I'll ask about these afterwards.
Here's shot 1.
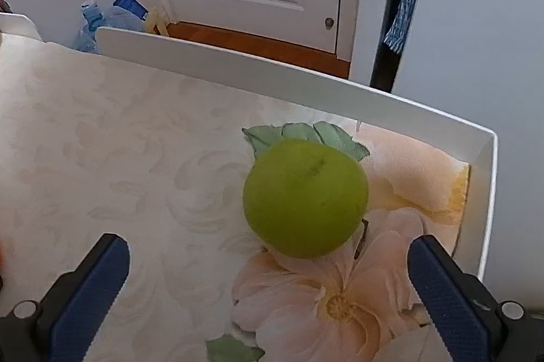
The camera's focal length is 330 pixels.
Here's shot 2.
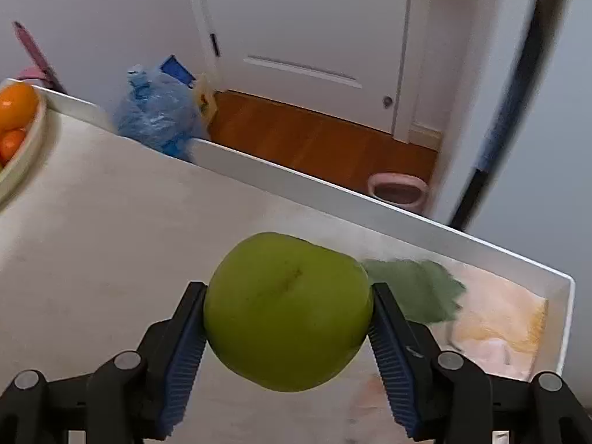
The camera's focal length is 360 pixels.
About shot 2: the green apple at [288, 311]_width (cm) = 4.9
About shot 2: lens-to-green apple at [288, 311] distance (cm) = 8.9
